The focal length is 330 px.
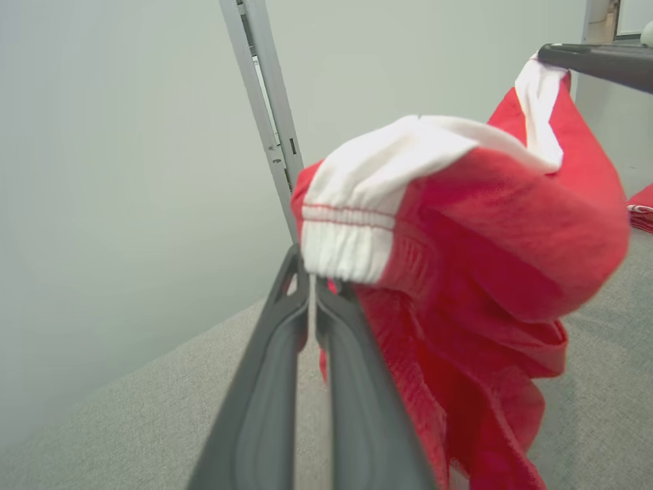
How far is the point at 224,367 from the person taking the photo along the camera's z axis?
1.256 ft

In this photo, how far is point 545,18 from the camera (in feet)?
2.933

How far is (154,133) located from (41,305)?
1.228 feet

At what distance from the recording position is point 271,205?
734 mm

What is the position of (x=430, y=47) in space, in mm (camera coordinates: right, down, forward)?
(243, -459, 772)

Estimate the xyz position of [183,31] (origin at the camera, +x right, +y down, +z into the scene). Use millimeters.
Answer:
(-240, -360, 521)

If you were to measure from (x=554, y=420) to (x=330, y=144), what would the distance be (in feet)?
2.038

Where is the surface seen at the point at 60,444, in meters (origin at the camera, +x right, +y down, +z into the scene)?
(-0.294, 0.223, 0.339)

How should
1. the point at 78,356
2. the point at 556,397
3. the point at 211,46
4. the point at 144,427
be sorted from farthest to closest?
the point at 78,356, the point at 211,46, the point at 144,427, the point at 556,397

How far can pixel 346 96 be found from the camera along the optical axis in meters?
0.722

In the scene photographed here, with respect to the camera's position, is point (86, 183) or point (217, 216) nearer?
point (86, 183)

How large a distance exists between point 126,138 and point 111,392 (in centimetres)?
40.1

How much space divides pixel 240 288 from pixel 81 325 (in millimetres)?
324

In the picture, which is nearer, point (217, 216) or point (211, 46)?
point (211, 46)

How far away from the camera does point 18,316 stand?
0.535 metres

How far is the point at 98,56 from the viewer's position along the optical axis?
1.543 ft

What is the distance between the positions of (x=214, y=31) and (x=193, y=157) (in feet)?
0.729

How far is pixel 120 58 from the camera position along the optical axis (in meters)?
0.487

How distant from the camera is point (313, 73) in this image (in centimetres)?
66.6

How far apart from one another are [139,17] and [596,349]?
0.730 meters

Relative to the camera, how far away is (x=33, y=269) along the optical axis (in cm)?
52.3

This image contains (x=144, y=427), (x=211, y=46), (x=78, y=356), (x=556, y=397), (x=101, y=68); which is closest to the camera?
(x=556, y=397)

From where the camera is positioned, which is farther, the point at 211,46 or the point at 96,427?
the point at 211,46
